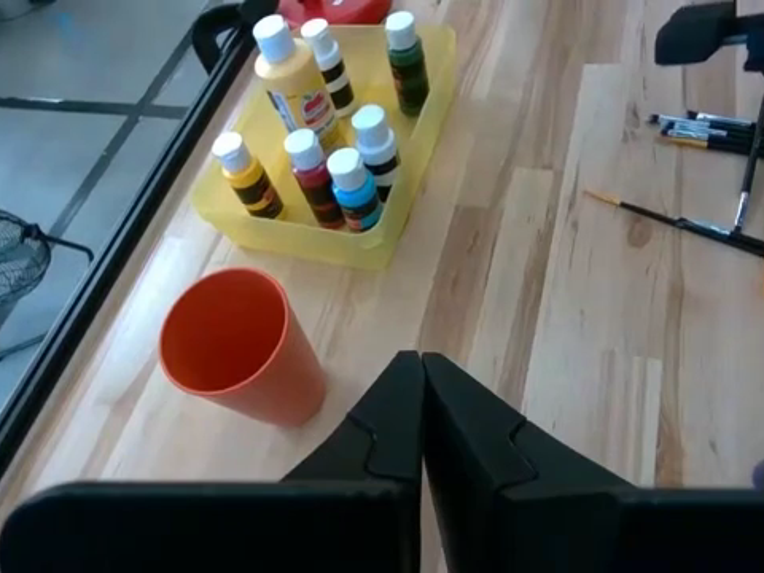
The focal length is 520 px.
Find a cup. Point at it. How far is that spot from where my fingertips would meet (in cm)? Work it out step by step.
Where the fingertips would meet: at (415, 381), depth ≈ 11.0 cm
Cup: at (239, 360), depth ≈ 37.8 cm
Ahead = object depth - fingertip depth = 37.8 - 11.0 = 26.8 cm
Right of the fingertips ≈ -10.4 cm
Down from the fingertips ≈ 3.2 cm
Distance = √(ahead² + right² + down²) = √(26.8² + (-10.4)² + 3.2²) = 28.9 cm
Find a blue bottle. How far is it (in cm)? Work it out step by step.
Pixel: (355, 191)
Opposite edges: (336, 195), (374, 183)
Size in pixels = √((374 - 336)² + (195 - 183)²) = 40 px
Actual size ≈ 3.1 cm
Depth = focal length · actual size / size in pixels = 520 · 3.1 / 40 = 40.3 cm
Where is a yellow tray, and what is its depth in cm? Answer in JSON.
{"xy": [295, 237], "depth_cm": 44.0}
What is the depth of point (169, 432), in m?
0.425
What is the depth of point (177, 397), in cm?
43.9
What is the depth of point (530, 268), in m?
0.421
